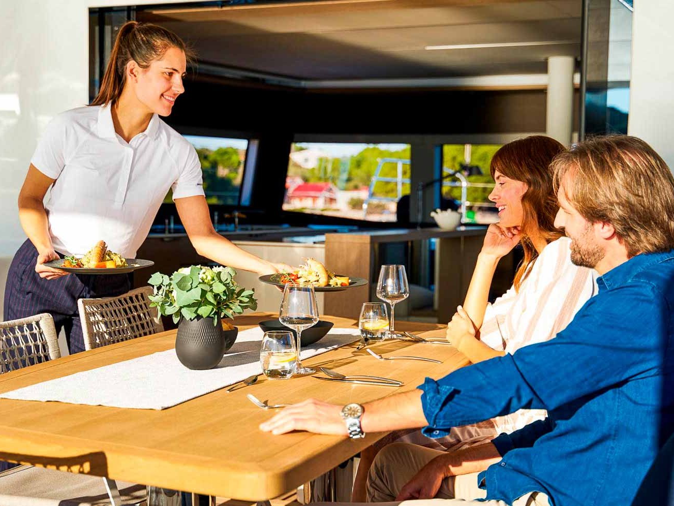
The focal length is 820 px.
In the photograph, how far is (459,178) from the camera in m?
9.11

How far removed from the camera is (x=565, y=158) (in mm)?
1556

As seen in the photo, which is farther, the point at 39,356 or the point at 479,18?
the point at 479,18

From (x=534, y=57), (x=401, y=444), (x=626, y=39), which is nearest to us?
(x=401, y=444)

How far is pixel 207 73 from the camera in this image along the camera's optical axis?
26.6 ft

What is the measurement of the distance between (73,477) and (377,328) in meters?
0.95

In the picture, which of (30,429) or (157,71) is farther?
(157,71)

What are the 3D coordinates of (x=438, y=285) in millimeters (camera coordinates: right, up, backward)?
(844, -273, -6775)

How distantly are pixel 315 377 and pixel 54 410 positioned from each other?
62 cm

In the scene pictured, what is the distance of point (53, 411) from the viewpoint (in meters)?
1.66

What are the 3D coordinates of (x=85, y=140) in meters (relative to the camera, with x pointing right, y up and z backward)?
(-0.91, 0.41, -2.98)

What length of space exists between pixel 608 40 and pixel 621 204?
2.34 m

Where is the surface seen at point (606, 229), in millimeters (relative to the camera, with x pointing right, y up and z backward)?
(493, 42, -1486)

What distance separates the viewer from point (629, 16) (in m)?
3.46

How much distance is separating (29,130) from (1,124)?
20 cm

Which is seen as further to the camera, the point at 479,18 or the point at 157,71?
the point at 479,18

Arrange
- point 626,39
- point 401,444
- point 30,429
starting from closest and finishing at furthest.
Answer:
point 30,429
point 401,444
point 626,39

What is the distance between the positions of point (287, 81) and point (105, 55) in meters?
4.66

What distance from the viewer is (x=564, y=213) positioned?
1.56m

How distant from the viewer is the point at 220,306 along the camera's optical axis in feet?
6.72

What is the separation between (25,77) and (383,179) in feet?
17.0

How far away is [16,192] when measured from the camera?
15.8ft

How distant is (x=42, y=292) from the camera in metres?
2.92
